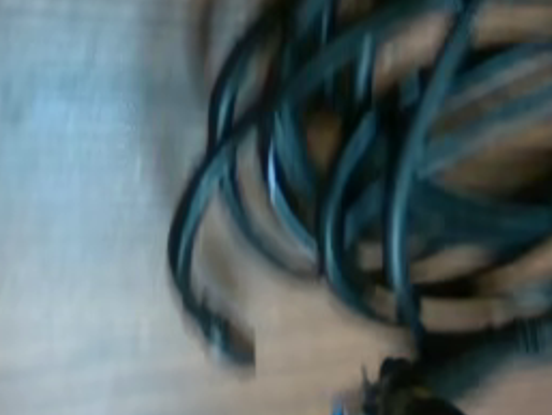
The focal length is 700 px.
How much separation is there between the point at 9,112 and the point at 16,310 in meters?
0.06

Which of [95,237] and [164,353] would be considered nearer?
[95,237]

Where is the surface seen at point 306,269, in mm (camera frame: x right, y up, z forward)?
(7, -16, 182)

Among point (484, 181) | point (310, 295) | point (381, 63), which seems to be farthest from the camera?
point (310, 295)

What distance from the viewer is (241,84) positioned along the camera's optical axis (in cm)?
13.5

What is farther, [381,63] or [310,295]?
[310,295]

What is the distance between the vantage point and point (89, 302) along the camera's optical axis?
0.17m

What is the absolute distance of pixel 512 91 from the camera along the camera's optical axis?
5.25 inches

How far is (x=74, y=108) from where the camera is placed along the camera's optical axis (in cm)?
13.0

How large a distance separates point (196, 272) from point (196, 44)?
0.07 m

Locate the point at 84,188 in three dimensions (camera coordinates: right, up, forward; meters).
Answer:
(-0.041, 0.004, 0.145)

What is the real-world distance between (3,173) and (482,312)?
126 millimetres

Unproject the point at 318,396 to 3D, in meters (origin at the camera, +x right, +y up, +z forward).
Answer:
(0.013, -0.060, 0.233)

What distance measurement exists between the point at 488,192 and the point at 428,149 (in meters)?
0.04

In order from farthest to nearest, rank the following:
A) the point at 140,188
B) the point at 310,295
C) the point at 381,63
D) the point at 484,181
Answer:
the point at 310,295 > the point at 484,181 > the point at 140,188 > the point at 381,63

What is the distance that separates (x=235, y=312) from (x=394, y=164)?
0.249ft

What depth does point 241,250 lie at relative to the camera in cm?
17.2

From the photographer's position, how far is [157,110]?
0.14 meters

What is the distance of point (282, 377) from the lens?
21.9cm

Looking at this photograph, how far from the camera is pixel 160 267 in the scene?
0.557 ft

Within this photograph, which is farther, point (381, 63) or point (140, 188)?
point (140, 188)

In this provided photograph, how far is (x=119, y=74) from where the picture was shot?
0.13m
